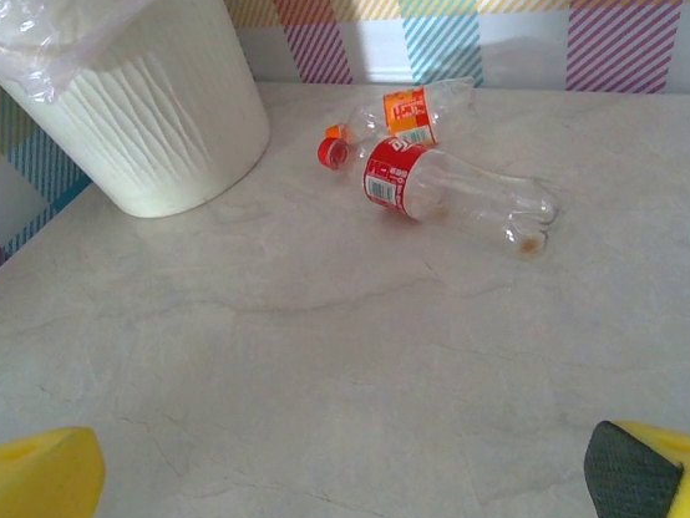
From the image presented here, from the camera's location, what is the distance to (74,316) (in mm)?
490

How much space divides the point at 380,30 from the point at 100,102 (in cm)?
31.8

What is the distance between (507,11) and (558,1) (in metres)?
0.048

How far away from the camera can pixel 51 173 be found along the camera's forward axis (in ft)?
2.262

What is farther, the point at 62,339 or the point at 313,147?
the point at 313,147

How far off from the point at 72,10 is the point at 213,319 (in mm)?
274

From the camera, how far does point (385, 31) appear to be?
568 millimetres

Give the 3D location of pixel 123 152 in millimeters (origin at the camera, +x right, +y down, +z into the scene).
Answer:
(-222, -107, 487)

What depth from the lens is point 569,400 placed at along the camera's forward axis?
300 mm

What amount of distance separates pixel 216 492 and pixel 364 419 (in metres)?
0.112

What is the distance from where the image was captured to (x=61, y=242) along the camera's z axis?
59.2 centimetres

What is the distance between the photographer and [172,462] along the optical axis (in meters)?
0.350

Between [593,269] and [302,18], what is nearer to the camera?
[593,269]

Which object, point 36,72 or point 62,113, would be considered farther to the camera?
point 62,113

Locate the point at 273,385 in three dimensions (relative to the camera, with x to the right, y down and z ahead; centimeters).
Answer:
(-5.4, 9.6, 36.9)

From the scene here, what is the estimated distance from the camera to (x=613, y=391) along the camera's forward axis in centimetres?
29.6

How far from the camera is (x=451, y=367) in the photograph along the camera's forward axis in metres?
0.337

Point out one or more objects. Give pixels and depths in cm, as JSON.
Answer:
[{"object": "red-labelled bottle", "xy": [455, 189], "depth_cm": 39.2}, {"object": "orange-labelled bottle", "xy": [411, 108], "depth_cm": 47.2}]
